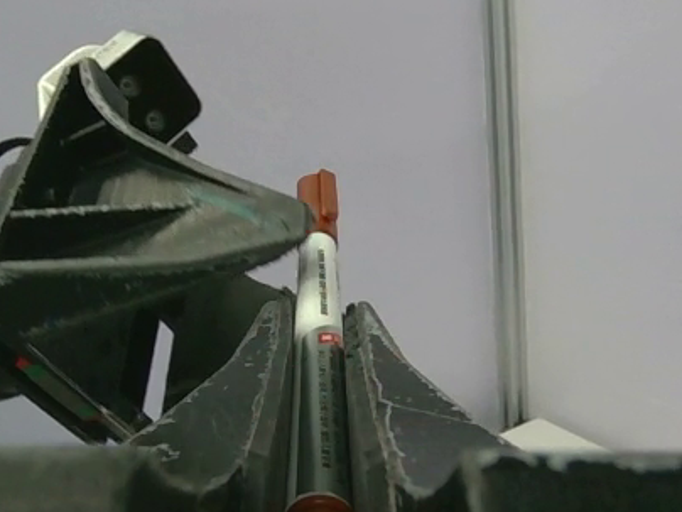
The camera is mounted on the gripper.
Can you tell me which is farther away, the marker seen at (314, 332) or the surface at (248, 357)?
marker seen at (314, 332)
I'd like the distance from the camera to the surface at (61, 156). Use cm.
21.2
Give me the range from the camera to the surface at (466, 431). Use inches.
3.3
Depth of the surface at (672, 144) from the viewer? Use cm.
77.8
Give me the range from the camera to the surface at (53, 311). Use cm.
17.5
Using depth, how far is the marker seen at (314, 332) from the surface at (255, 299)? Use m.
0.100
